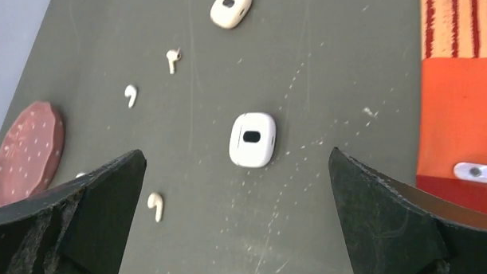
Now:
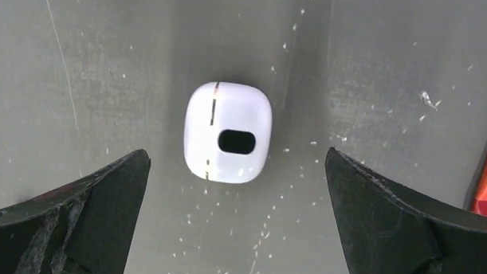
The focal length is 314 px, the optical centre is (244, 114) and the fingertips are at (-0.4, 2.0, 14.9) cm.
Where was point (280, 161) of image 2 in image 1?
[284, 160]
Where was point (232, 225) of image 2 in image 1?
[255, 207]
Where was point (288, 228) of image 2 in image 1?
[289, 209]
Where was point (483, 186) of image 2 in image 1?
[419, 165]
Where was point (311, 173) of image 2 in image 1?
[303, 167]
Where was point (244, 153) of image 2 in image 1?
[254, 143]
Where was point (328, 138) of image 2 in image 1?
[311, 143]
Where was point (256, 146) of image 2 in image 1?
[260, 139]
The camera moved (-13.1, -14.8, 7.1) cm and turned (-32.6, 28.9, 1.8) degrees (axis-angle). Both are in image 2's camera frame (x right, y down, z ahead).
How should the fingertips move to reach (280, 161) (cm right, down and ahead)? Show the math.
In image 1: (284, 160)
Lens distortion: small
Without the rotation = (284, 160) rotated by (32.6, -28.9, -1.8) degrees = (109, -34)
Shift in y = -34 - 161 = -195 px
Pixels from centre = -34 - 114 = -148 px
Depth = (focal length · move down - pixels from centre · move ahead) / shift = (314 · (-14.8) - (-148) · 7.1) / (-195) = (-4647.2 - (-1050.8)) / (-195) = -3596.4 / (-195) = 18.4 cm
Right of the camera = (x - centre x) · depth / focal length = (280 - 244) · 18.4 / 314 = 2.1 cm
Down from the camera = (y - centre y) · depth / focal length = (161 - 114) · 18.4 / 314 = 2.8 cm
From the fingertips = (right, down, depth) - fingertips = (2.1, 2.8, 18.4) - (-0.4, 2.0, 14.9) = (2.5, 0.8, 3.5) cm
Is that point where the fingertips would close? no
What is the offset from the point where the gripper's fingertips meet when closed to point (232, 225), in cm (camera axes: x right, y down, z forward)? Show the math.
In image 1: (255, 207)
Lens distortion: small
Without the rotation = (255, 207) rotated by (32.6, -28.9, -1.8) degrees = (80, 22)
Shift in y = 22 - 225 = -203 px
Pixels from centre = 22 - 114 = -92 px
Depth = (focal length · move down - pixels from centre · move ahead) / shift = (314 · (-14.8) - (-92) · 7.1) / (-203) = (-4647.2 - (-653.2)) / (-203) = -3994 / (-203) = 19.7 cm
Right of the camera = (x - centre x) · depth / focal length = (232 - 244) · 19.7 / 314 = -0.8 cm
Down from the camera = (y - centre y) · depth / focal length = (225 - 114) · 19.7 / 314 = 7.0 cm
From the fingertips = (right, down, depth) - fingertips = (-0.8, 7.0, 19.7) - (-0.4, 2.0, 14.9) = (-0.4, 5.0, 4.8) cm
Is that point where the fingertips would close? no
